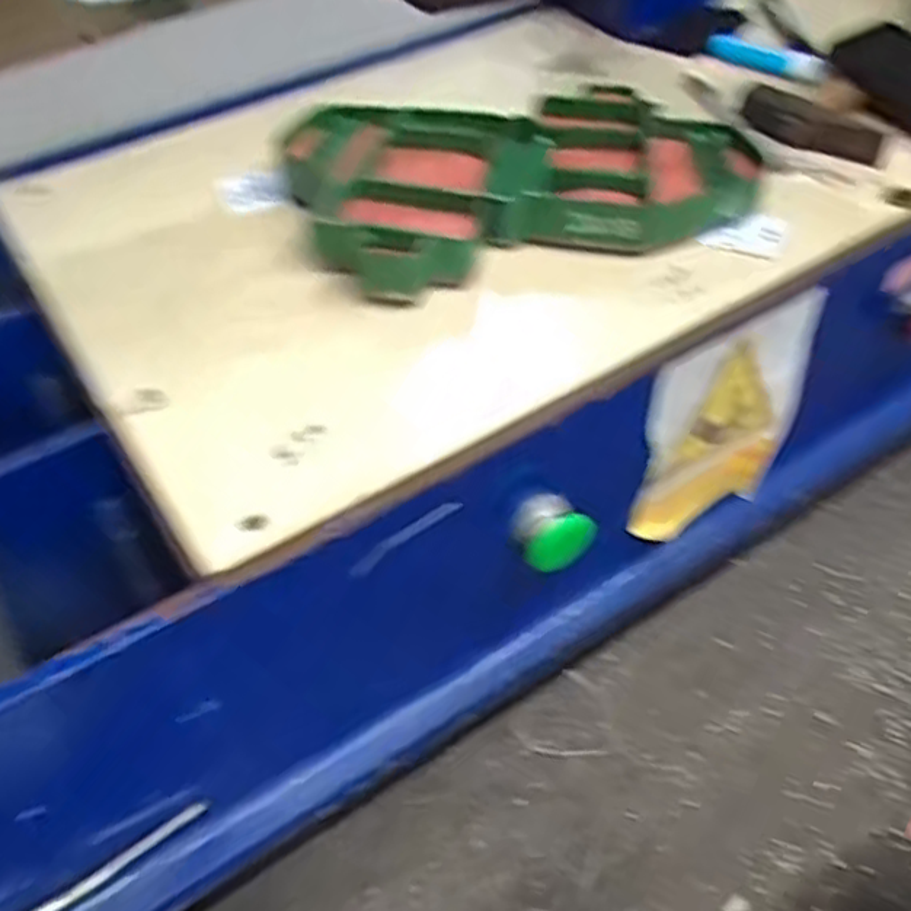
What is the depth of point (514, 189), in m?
0.543
